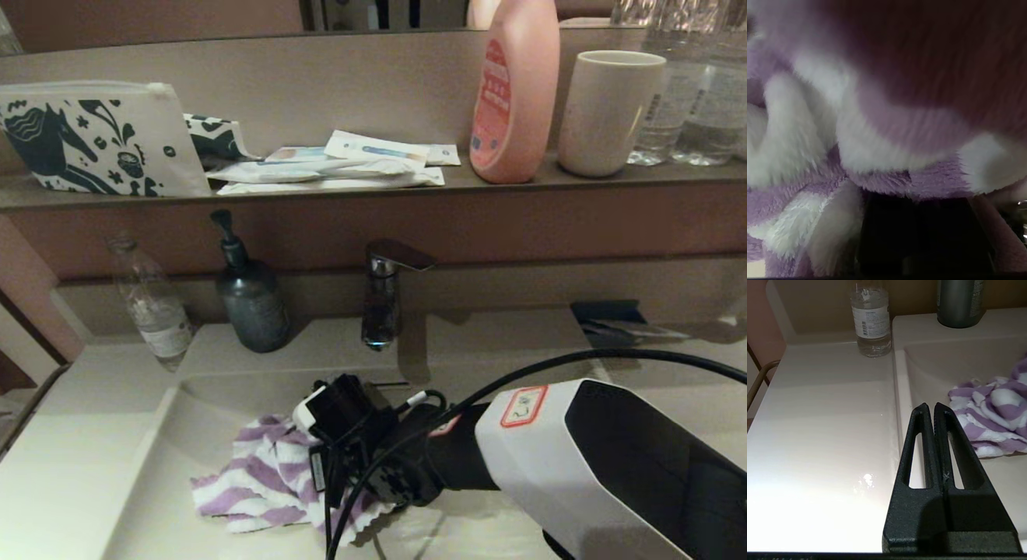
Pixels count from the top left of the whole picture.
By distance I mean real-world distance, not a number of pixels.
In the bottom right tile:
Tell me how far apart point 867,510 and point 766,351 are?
44.4cm

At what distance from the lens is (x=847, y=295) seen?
459mm

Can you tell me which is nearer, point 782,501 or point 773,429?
point 782,501

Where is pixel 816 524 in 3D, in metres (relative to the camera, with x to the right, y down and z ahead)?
(-0.075, 0.111, 0.271)

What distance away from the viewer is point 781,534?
26.7 centimetres

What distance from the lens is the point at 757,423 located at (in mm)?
380

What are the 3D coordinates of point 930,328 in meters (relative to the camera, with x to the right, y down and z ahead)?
(0.077, -0.162, 0.439)

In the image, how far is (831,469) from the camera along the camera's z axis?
0.32m

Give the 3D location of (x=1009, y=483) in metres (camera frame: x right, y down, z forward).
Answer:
(0.176, 0.091, 0.345)

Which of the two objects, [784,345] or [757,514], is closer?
[757,514]

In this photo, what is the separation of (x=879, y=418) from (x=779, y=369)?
0.759 ft

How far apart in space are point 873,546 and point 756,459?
191 mm

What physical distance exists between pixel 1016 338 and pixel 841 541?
40.0 centimetres

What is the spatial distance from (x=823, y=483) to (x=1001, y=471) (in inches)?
9.86

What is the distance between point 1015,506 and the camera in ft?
1.05

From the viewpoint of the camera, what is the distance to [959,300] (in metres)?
0.40

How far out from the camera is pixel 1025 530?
29.6 cm

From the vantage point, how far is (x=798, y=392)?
16.86 inches

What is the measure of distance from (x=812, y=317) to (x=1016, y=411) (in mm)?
402

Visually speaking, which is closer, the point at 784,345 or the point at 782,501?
the point at 782,501

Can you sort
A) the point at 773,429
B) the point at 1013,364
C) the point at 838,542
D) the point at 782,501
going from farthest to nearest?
the point at 1013,364 > the point at 773,429 > the point at 782,501 > the point at 838,542

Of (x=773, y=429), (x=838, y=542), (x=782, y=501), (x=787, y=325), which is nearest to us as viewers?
(x=838, y=542)

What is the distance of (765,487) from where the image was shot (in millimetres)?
307
